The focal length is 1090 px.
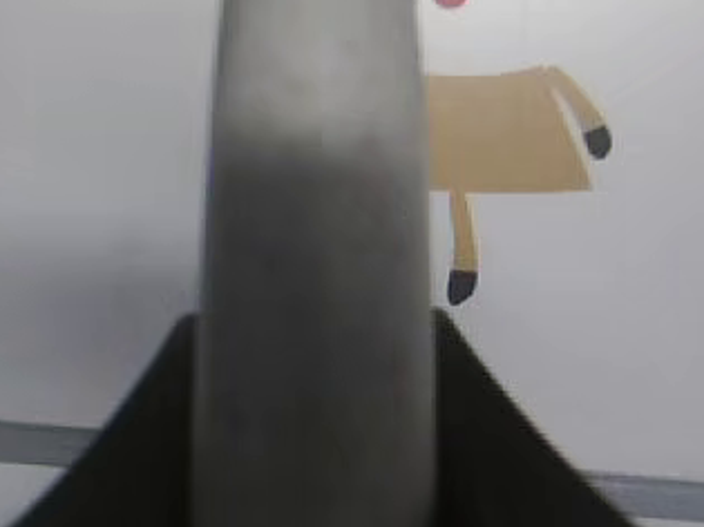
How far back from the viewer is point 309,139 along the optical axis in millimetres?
85

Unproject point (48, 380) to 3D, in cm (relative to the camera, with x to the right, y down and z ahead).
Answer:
(-6.0, 2.3, 21.8)

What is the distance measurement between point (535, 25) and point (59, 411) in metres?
0.119

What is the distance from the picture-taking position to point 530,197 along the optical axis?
0.210 metres

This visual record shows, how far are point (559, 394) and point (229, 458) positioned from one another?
0.138 meters

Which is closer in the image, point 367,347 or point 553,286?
point 367,347

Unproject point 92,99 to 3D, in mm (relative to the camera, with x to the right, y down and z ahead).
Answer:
(-50, -32, 209)

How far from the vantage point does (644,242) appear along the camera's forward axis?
211mm

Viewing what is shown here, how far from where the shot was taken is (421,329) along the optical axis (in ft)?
0.302

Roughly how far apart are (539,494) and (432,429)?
0.48 inches

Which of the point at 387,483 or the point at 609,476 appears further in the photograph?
the point at 609,476

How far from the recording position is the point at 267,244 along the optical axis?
85 mm

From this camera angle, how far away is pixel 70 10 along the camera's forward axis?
0.679 ft

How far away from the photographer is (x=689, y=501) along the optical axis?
0.218 metres

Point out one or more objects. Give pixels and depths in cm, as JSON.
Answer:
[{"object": "grey handle", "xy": [311, 132], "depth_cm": 8.5}]

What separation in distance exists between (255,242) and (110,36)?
135mm

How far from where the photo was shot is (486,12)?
205mm

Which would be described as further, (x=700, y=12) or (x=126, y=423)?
(x=700, y=12)
